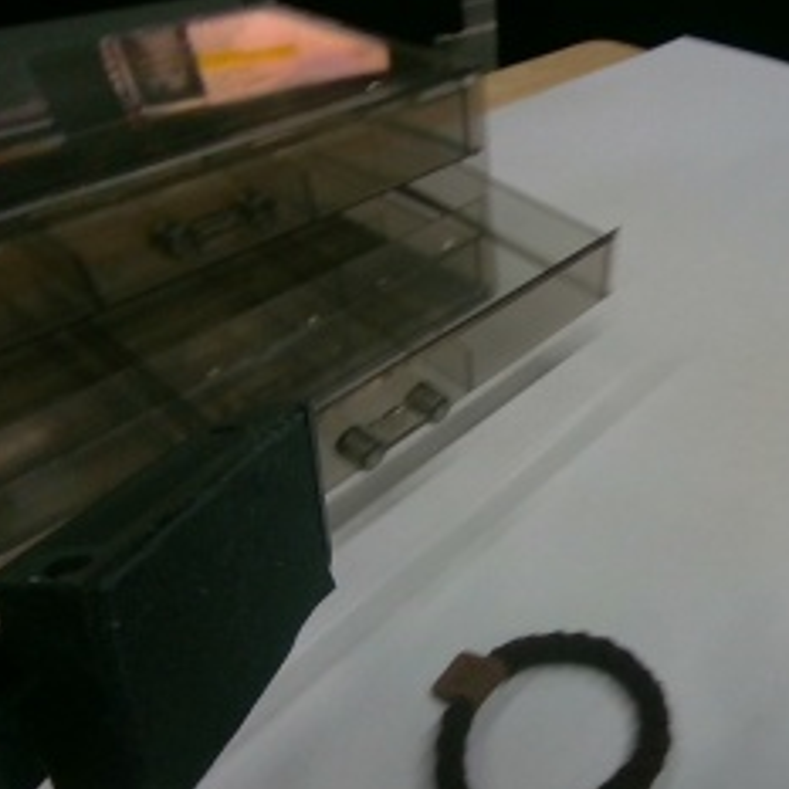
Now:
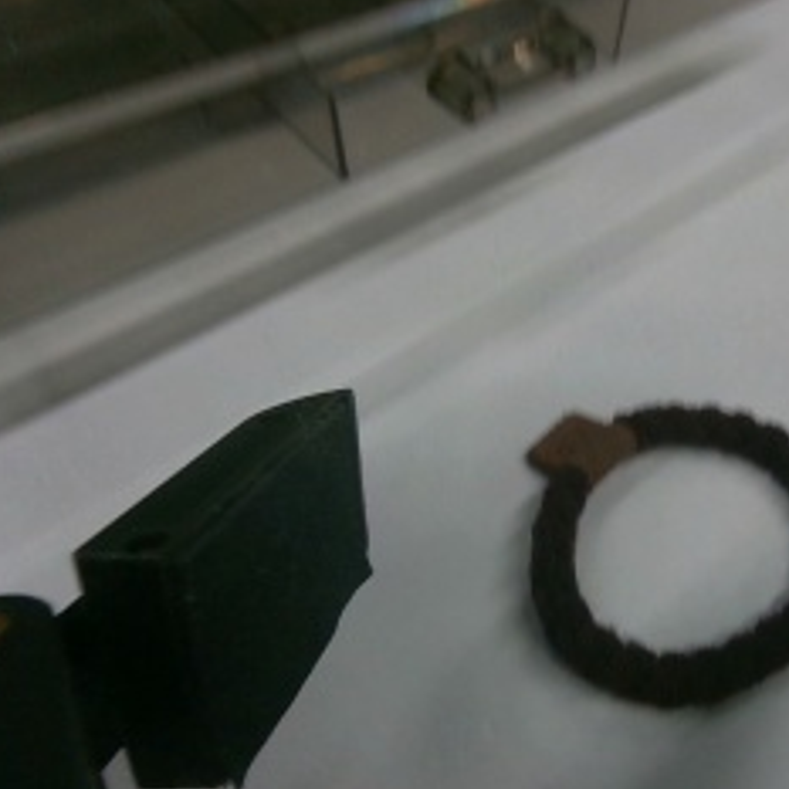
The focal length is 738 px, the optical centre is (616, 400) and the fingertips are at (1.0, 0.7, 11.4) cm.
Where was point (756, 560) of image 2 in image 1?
[601, 740]
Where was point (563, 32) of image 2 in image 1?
[427, 394]
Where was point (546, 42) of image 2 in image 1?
[415, 404]
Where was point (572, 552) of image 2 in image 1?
[463, 761]
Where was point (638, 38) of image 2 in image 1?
[489, 371]
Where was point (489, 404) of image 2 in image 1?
[402, 655]
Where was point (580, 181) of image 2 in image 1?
[462, 467]
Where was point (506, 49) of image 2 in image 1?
[387, 416]
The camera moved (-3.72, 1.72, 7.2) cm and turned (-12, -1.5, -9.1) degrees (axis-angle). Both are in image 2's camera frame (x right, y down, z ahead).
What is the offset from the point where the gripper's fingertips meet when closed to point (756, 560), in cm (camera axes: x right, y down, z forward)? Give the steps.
In image 1: (601, 740)
Lens distortion: small
Without the rotation = (601, 740) rotated by (12, 1.5, 9.1) degrees = (583, 563)
Parallax in x = 583 − 756 = -173 px
Pixels from centre = 583 − 616 = -33 px
Depth = (focal length × move right − pixels from centre × move ahead) ÷ parallax = (738 × (-3.72) − (-33) × 7.2) ÷ (-173) = (-2745.36 − (-237.6)) ÷ (-173) = -2507.76 ÷ (-173) = 14.5 cm
Right of the camera = (x − centre x) × depth ÷ focal length = (756 − 616) × 14.5 ÷ 738 = 2.8 cm
Down from the camera = (y − centre y) × depth ÷ focal length = (560 − 400) × 14.5 ÷ 738 = 3.1 cm
Offset = (right, down, depth) − fingertips = (2.8, 3.1, 14.5) − (1.0, 0.7, 11.4) = (1.8, 2.4, 3.1) cm
Between the fingers? no
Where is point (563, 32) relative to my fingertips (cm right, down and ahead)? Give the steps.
In image 1: (427, 394)
Lens distortion: small
Without the rotation = (427, 394) rotated by (12, 1.5, 9.1) degrees = (458, 209)
Parallax in y = 209 − 32 = 177 px
Pixels from centre = 209 − 400 = -191 px
Depth = (focal length × move down − pixels from centre × move ahead) ÷ parallax = (738 × 1.72 − (-191) × 7.2) ÷ 177 = (1269.36 − (-1375.2)) ÷ 177 = 2644.56 ÷ 177 = 14.9 cm
Right of the camera = (x − centre x) × depth ÷ focal length = (563 − 616) × 14.9 ÷ 738 = -1.1 cm
Down from the camera = (y − centre y) × depth ÷ focal length = (32 − 400) × 14.9 ÷ 738 = -7.4 cm
Offset = (right, down, depth) − fingertips = (-1.1, -7.4, 14.9) − (1.0, 0.7, 11.4) = (-2.1, -8.1, 3.5) cm
Between the fingers? no
